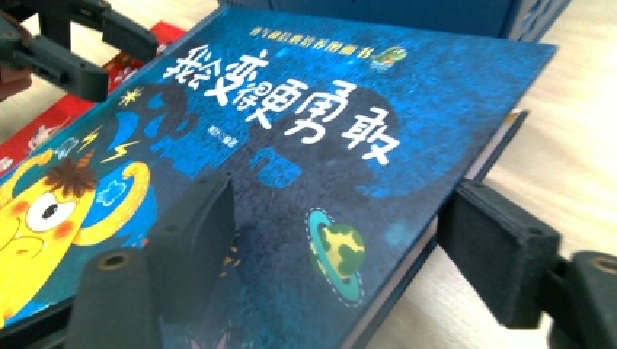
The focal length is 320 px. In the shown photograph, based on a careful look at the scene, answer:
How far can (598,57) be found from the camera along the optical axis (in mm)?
189

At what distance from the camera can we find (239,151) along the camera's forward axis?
13.6 centimetres

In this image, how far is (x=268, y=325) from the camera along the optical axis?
0.08 m

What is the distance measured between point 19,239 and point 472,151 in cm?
20.3

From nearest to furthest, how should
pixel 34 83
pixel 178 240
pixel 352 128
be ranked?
pixel 178 240, pixel 352 128, pixel 34 83

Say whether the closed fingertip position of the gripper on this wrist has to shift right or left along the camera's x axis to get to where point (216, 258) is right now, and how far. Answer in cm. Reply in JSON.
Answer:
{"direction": "left", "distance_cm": 3.3}

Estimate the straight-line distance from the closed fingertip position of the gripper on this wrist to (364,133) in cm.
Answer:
2.5

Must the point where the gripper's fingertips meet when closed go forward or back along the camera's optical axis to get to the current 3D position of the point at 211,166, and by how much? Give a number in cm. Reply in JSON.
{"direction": "forward", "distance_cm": 2.3}

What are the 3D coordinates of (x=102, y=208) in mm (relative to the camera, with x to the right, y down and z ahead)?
(-96, 16, 147)

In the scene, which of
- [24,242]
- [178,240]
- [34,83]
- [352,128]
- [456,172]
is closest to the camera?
[178,240]

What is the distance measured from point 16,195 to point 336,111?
188 mm

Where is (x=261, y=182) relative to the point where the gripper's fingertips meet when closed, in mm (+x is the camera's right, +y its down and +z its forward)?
(-26, -3, 3)

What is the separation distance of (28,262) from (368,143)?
0.505 feet

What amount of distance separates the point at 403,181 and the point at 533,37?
0.533ft

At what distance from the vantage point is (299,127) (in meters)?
0.13

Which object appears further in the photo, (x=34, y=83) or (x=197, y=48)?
(x=34, y=83)

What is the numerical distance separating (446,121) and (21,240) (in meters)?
0.20

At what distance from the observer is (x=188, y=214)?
0.07 m

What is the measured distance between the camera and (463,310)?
0.14m

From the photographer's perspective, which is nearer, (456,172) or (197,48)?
(456,172)

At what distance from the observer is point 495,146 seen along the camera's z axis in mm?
107

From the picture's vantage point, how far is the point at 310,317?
0.255ft

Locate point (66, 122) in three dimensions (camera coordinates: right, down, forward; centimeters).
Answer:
(-17.1, -3.6, 22.2)

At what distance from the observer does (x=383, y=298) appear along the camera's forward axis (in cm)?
8.1

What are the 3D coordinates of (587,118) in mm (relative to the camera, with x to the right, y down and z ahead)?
(152, -30, 171)

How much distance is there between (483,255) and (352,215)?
0.03 m

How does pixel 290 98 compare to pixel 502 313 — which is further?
pixel 290 98
